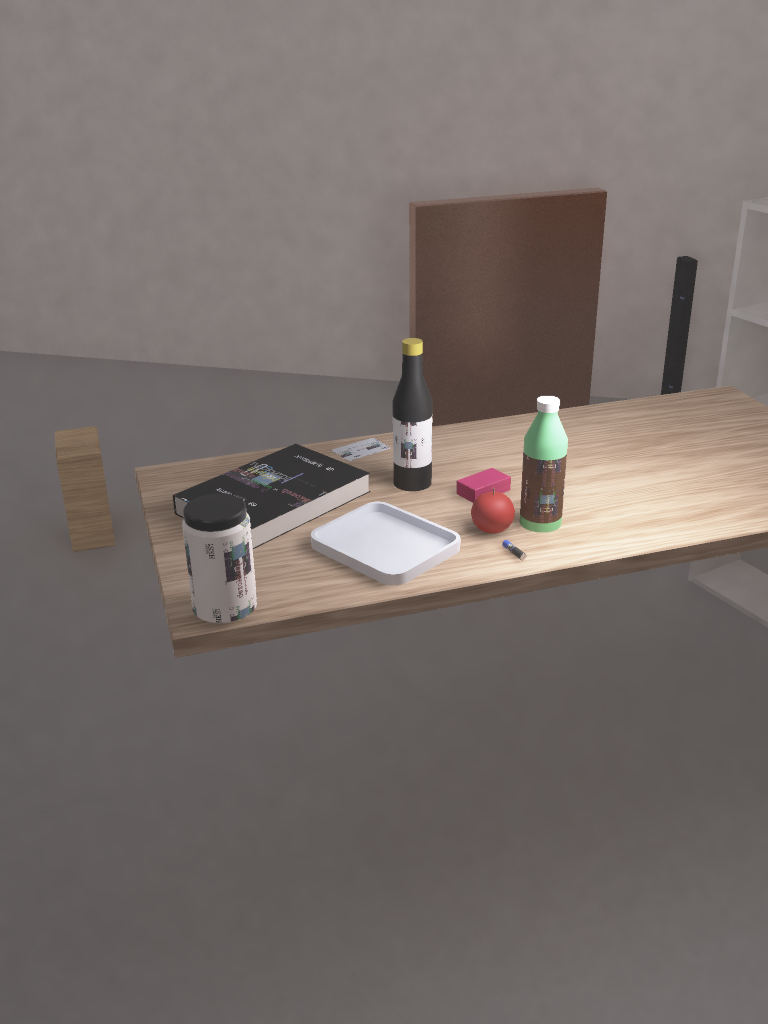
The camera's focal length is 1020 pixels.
Prompt: Could you check which is nearer to the camera, the card at 360,449 or the bottle at 544,469?
Response: bottle

Prompt: Along the viewing direction, how far away is the tray at 385,542, in m? Just the number.
Response: 1.43

Prompt: Which one is deeper in the image, the point at 392,569 or the point at 507,1017?
Response: point at 507,1017

Prompt: How much distance separates the camera from the jar at 219,558, in m? Just the number.
Response: 1.21

Prompt: Find the distance between the point at 506,450 and the camera. I need it in m. Just the number.
Response: 1.71

Prompt: What distance is the point at 91,297 from the camera at, in m? Just the number.
Response: 4.32

Prompt: What is the depth value of the point at 727,942, in m? Just the number.
Response: 1.74

Prompt: Is the point at 117,554 set back farther from the camera than the point at 83,707? Answer yes or no.
Response: Yes.

